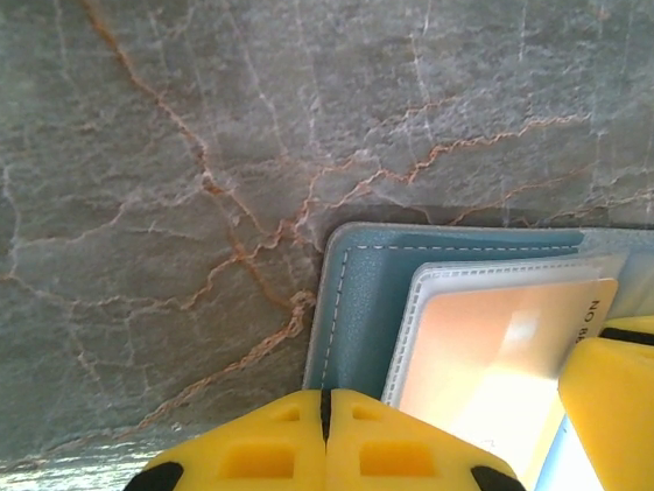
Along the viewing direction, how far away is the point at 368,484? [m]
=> 0.059
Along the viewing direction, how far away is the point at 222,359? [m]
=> 0.084
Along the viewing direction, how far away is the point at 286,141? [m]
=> 0.073
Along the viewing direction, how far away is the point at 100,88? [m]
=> 0.061
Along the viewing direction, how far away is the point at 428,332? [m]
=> 0.093
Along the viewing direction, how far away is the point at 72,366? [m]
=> 0.075
